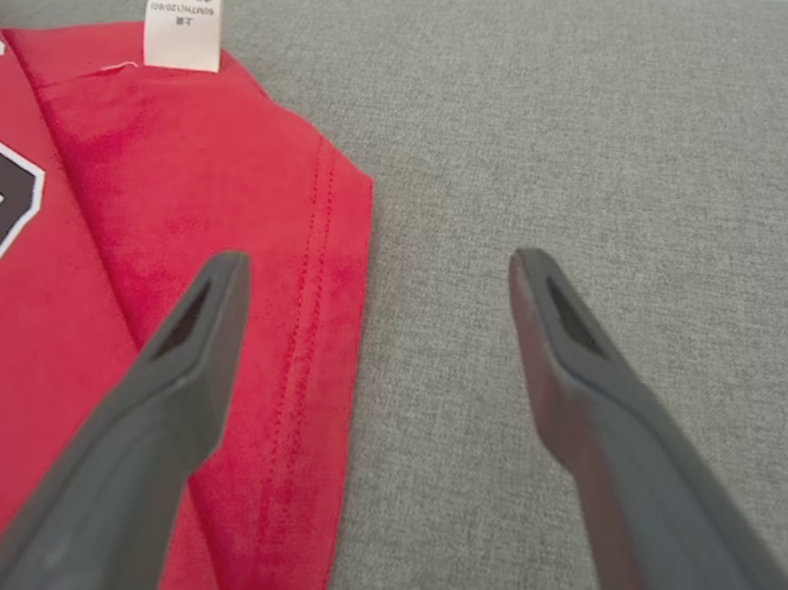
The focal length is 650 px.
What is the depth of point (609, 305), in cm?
18.2
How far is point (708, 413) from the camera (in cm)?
16.1
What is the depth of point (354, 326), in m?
0.173
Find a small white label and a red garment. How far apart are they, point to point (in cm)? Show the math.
Small white label: at (184, 3), depth ≈ 21.1 cm
Red garment: at (167, 132), depth ≈ 20.2 cm
Difference in the image plane ≈ 4.4 cm
Depth difference = 21.1 − 20.2 = 0.9 cm
Total distance = √(difference in the image plane² + depth difference²) = √(4.4² + 0.9²) = 4.5 cm
